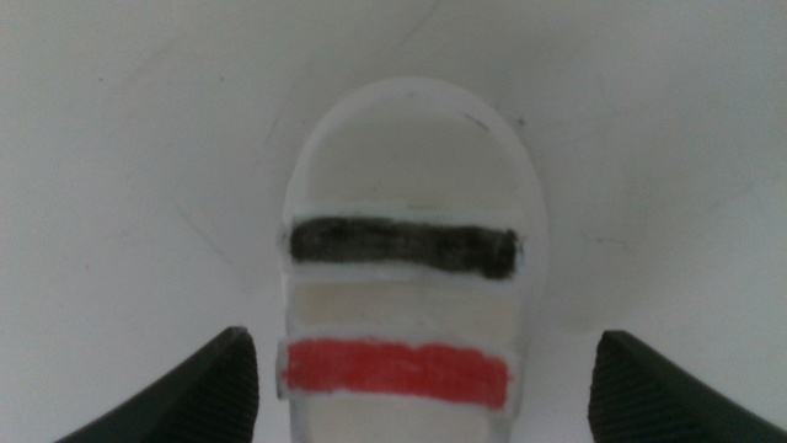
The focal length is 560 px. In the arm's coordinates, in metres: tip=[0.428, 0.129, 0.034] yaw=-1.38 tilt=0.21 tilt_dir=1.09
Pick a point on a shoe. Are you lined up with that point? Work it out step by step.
Shoe: at (400, 289)
Spot straight below the gripper: (424, 368)
Error right in the image ~ -0.004 m
Error up in the image ~ 0.022 m
Image right, in the arm's axes = (cos(yaw), sin(yaw)) = (cos(-1.38), sin(-1.38)) = (0.190, -0.982)
Image up, in the arm's axes = (-sin(yaw), cos(yaw)) = (0.982, 0.190)
Move = error right * image right + error up * image up = -0.004 * (0.190, -0.982) + 0.022 * (0.982, 0.190) = (0.021, 0.008) m
Target = tip + move = (0.428, 0.129) + (0.021, 0.008) = (0.449, 0.137) m
Distance to move = sqrt(0.021**2 + 0.008**2) = 0.022 m
Lined up (within 0.02 m)? 0.022 >= 0.02, so no
